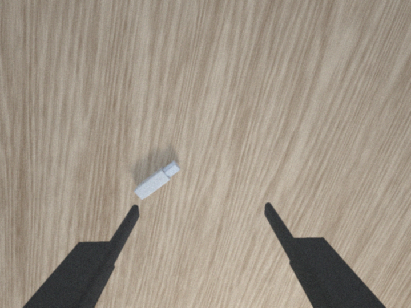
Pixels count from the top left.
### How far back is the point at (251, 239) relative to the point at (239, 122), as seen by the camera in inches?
1.6

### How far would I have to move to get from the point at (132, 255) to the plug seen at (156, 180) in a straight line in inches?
4.6

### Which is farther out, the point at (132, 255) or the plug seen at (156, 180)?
point at (132, 255)

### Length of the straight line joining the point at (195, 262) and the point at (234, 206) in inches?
3.7

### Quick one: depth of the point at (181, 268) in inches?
10.7

